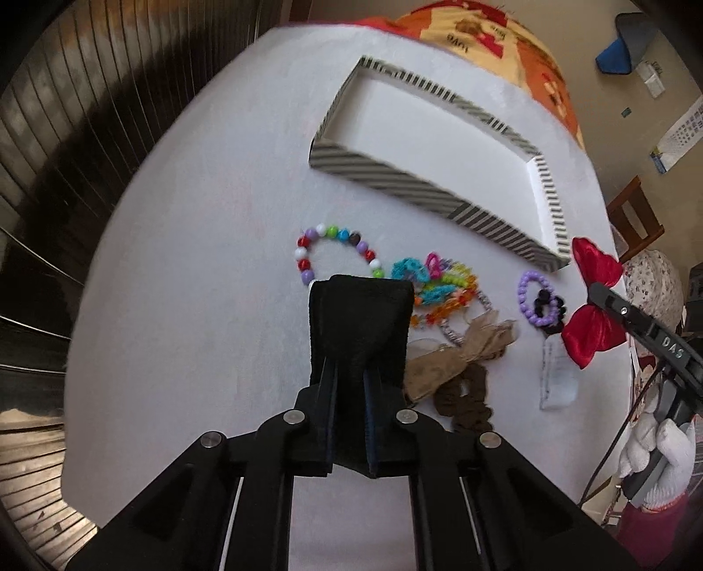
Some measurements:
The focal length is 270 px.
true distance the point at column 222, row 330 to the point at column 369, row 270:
12.1 centimeters
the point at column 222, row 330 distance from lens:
17.2 centimeters
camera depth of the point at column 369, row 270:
21.5 centimeters
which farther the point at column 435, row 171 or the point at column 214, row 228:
the point at column 435, row 171
